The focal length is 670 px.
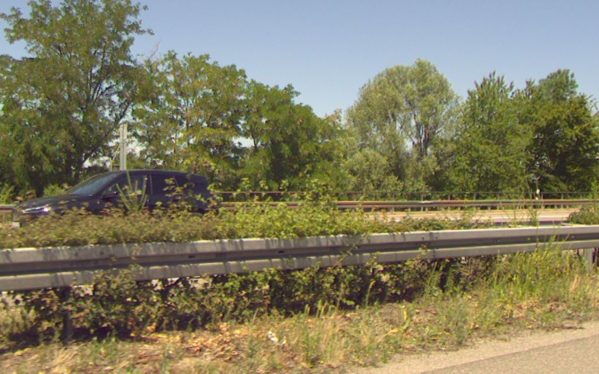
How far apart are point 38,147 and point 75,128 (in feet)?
5.90

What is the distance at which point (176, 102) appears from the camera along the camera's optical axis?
113ft

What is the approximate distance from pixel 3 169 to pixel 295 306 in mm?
23492

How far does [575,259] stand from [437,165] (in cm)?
5342

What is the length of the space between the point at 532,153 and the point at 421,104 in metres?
11.0

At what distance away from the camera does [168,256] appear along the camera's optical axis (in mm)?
5692

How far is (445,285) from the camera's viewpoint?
312 inches

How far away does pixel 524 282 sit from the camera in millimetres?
8411

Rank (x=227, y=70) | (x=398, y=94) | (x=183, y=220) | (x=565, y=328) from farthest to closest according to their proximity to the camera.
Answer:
(x=398, y=94)
(x=227, y=70)
(x=565, y=328)
(x=183, y=220)

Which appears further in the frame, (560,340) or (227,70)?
(227,70)

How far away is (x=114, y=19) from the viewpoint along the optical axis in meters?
29.8

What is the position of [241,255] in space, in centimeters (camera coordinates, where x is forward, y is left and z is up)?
(614, 53, -60)

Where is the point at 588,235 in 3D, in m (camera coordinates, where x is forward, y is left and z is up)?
(9.99, -3.86, -0.62)

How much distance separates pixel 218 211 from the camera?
640 centimetres

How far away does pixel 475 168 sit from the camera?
5447 centimetres

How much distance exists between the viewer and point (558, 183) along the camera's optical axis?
182 feet

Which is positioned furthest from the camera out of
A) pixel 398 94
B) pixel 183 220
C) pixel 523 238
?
pixel 398 94

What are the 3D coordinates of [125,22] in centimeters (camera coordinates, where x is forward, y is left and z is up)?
(3232, 860, 782)

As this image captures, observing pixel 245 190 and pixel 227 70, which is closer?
pixel 245 190

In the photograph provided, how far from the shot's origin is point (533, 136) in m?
56.4

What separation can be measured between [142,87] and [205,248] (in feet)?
87.3

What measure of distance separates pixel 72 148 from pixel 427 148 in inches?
1321
